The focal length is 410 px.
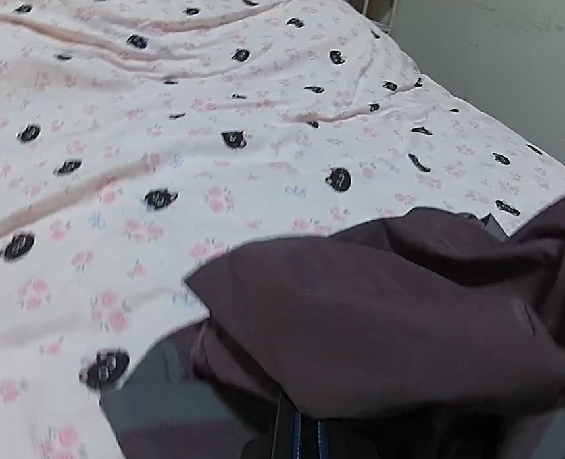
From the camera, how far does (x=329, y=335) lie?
116 mm

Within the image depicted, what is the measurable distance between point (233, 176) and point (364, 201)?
125 millimetres

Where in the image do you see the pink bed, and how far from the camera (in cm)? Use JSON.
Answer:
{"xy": [36, 154], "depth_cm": 41.3}

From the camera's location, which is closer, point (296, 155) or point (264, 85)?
point (296, 155)

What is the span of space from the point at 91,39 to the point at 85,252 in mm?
456

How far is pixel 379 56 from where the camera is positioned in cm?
73.9

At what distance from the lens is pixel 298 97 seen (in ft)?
1.926

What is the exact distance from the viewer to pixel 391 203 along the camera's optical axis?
385 millimetres

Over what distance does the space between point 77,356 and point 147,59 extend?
0.542 m

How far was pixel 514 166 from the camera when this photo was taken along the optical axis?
51.7cm

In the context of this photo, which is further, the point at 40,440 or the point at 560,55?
the point at 560,55

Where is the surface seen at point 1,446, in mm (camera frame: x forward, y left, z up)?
(152, 153, -106)

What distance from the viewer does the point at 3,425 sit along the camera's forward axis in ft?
0.535

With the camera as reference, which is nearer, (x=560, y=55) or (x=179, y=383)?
(x=179, y=383)

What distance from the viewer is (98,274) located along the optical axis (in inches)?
10.26

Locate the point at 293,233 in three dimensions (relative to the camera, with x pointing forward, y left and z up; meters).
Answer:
(0.325, -0.009, -0.003)

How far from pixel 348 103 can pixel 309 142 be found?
182 millimetres

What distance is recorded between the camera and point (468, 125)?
615 mm
